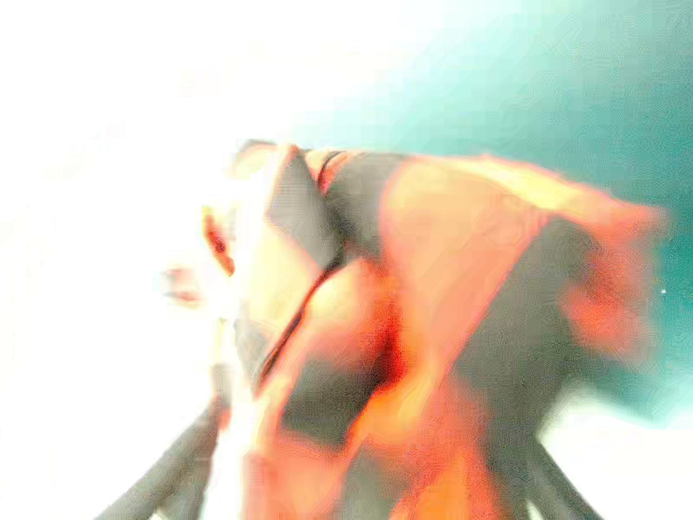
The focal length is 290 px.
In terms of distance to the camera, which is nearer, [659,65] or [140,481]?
[140,481]

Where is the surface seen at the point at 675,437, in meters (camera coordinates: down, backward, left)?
(0.052, -0.093, -0.103)

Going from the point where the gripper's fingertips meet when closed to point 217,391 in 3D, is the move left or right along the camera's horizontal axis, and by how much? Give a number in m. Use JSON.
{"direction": "left", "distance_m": 0.038}

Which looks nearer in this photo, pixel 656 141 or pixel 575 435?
pixel 656 141

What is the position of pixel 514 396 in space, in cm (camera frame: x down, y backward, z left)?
(3.2, -7.5, -4.3)

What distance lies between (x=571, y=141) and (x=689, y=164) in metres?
0.030

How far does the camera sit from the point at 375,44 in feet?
0.523

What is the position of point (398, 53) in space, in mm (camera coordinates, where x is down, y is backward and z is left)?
(-101, -150, -27)

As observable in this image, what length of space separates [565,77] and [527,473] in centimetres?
11.9

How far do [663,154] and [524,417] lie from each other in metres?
0.086

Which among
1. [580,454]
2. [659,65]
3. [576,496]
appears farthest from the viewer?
[580,454]

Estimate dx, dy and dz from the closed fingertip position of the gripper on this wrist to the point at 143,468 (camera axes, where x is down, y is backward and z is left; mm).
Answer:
(-4, 28, 45)

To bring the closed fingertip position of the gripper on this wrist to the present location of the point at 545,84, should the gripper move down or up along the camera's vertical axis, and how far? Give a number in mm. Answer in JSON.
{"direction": "up", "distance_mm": 110}

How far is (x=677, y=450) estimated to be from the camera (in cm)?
9.3

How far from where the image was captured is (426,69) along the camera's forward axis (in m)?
0.140

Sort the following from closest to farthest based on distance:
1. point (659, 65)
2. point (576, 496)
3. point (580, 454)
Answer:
point (576, 496) → point (659, 65) → point (580, 454)

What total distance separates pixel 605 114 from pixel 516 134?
0.026 m

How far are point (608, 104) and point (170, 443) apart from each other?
163 millimetres

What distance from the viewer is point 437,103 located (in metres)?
0.137

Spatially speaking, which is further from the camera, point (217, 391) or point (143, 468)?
point (217, 391)

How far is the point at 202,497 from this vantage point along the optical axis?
0.081 meters

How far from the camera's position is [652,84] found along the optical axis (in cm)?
8.9

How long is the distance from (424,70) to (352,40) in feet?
0.189

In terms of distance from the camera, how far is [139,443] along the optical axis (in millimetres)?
273

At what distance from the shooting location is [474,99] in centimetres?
12.6

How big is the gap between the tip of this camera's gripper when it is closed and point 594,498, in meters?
0.097

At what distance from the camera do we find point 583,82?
0.100 meters
